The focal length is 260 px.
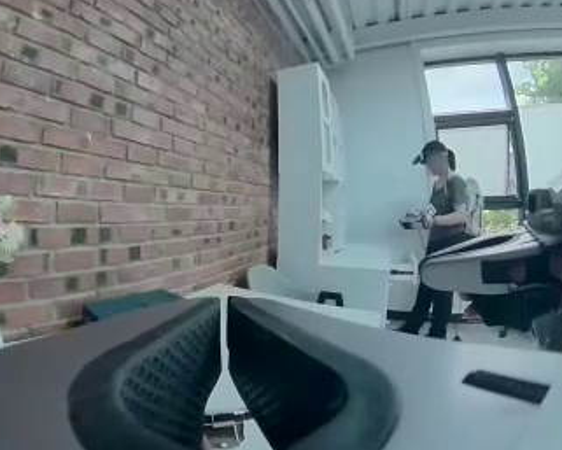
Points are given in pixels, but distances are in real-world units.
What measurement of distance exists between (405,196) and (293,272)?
5.411 ft

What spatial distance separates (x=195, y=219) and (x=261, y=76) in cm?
106.3

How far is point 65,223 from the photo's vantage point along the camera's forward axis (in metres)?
0.513

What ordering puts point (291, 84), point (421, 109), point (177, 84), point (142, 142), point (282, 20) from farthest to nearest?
point (421, 109) > point (282, 20) > point (291, 84) > point (177, 84) > point (142, 142)

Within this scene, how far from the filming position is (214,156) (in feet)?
3.552

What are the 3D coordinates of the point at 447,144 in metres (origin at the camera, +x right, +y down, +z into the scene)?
(1.883, -0.810, 2.741)

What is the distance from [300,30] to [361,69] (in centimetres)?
95.7

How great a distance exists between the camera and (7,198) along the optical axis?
0.301m

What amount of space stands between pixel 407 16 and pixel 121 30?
3.032 m

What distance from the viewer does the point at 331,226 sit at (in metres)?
2.255

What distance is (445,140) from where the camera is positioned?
2743 millimetres

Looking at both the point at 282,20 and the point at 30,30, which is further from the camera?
the point at 282,20

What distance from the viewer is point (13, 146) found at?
366mm

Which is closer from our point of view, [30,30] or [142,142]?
[30,30]

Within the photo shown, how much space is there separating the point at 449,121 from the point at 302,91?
6.926 ft

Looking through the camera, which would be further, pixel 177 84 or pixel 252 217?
pixel 252 217

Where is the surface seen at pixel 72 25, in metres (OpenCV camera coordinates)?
(-0.522, -0.502, 0.420)

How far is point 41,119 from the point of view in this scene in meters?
0.413

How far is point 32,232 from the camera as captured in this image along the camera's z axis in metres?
0.436

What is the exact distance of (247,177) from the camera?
54.38 inches

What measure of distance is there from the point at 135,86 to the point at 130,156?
227 mm

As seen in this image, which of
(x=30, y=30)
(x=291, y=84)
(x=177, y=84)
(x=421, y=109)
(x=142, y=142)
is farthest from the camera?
(x=421, y=109)

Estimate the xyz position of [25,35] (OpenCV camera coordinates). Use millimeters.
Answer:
(-563, -408, 320)
